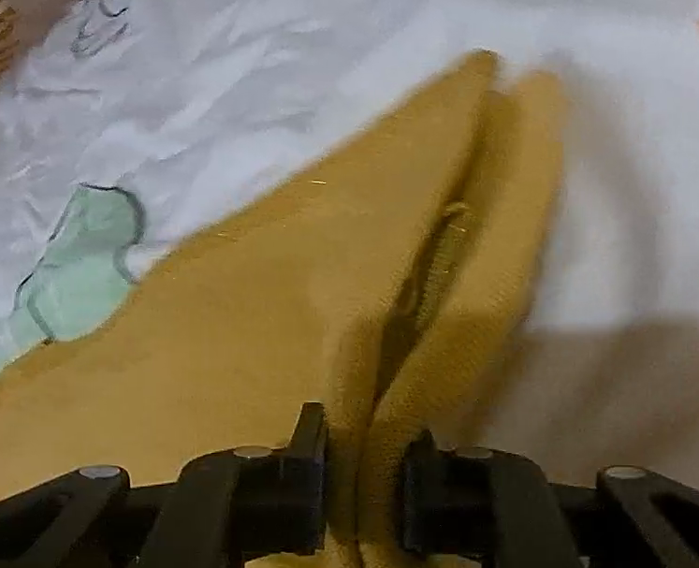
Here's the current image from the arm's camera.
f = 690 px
**I'm checking: the point at (x=544, y=434) further than 30 cm from the camera? Return JSON.**
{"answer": false}

**Could you check which is nearer to the camera, the point at (x=126, y=117) or the point at (x=193, y=429)? Return JSON.**
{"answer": "point at (x=193, y=429)"}

**What's the z-distance of the point at (x=228, y=359) from the camera, in centimeters? Round it. Return JSON.**
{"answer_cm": 22}

**Next: the point at (x=562, y=254) or the point at (x=123, y=209), which is closer to the camera? Return JSON.**
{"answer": "point at (x=562, y=254)"}

